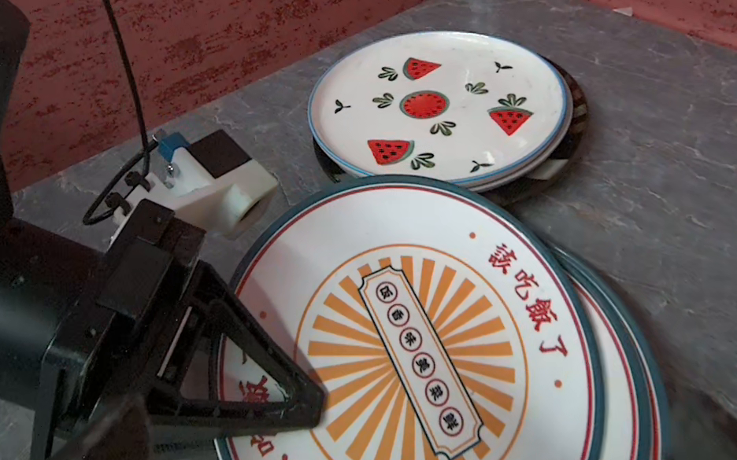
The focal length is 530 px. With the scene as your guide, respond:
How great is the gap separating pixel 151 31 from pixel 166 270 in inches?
16.59

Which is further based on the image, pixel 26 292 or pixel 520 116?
pixel 520 116

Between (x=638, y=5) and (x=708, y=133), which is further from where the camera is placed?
(x=638, y=5)

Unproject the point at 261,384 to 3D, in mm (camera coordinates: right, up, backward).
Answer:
(-46, -61, -257)

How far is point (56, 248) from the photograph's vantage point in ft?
0.719

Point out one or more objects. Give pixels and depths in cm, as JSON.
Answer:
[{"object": "top sunburst plate", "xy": [414, 369], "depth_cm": 26.5}]

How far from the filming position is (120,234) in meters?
0.208

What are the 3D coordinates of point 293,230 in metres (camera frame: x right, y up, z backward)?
(-0.040, 0.002, -0.296)

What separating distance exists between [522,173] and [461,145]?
0.055 metres

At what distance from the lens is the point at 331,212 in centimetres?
30.2

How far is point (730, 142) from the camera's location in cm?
38.3

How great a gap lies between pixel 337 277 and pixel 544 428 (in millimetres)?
117

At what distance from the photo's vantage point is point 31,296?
20.2 centimetres

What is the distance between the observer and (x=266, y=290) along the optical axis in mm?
280

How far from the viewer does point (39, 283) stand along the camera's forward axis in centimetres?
20.5

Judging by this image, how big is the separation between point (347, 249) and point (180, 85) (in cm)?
39.1

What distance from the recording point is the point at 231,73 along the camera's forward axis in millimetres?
613

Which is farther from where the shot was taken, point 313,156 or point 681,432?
point 313,156
